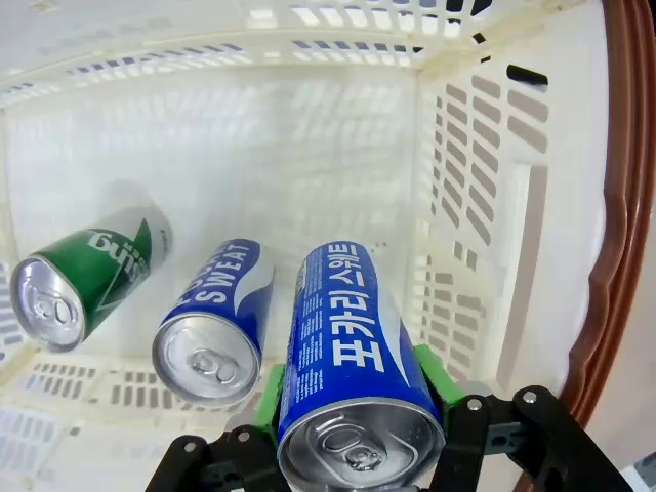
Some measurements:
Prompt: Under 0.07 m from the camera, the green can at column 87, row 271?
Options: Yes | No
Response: No

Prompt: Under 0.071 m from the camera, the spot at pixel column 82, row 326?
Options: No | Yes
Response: No

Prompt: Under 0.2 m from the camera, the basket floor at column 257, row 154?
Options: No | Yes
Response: No

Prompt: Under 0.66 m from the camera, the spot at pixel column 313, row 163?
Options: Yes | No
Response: Yes

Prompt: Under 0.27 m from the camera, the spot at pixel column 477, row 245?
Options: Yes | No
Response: Yes

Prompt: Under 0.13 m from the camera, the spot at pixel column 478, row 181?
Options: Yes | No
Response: No

